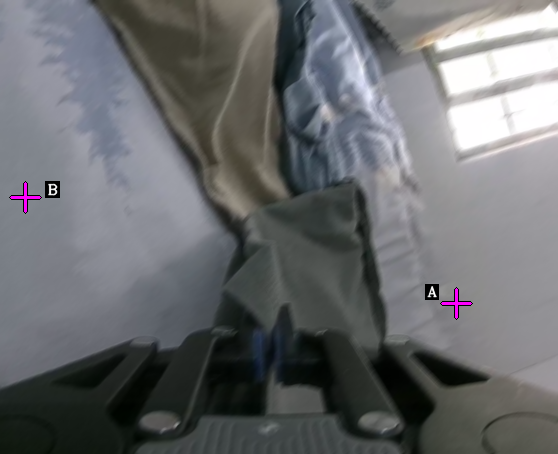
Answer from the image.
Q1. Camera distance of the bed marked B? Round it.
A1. 11 centimetres

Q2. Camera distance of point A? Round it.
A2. 151 centimetres

